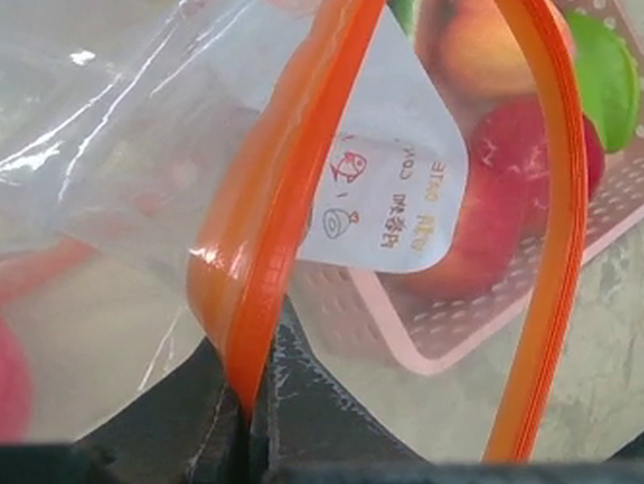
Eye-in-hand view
(1) Which one's nearer, point 313,438 or point 270,297?
Solution: point 313,438
(2) Range to point 569,348 (inches)? Digits only.
Solution: 18.3
(3) Checking: how far is point 471,58 from my camera right now (inches)? Digits only.
Solution: 15.8
(4) Camera-to-point 232,344 range (inches)? Digits only.
Solution: 4.1
(5) From point 4,66, how far is point 60,245 (inches)? Digits only.
Solution: 3.3
(6) Please give distance of point 313,438 from point 471,58. Use inches. Digits only.
Solution: 13.8
(7) Estimate depth: point 60,245. Use inches. Digits only.
Solution: 12.9
(8) What's the camera's distance to point 4,66 (inches)? Digits only.
Solution: 12.7
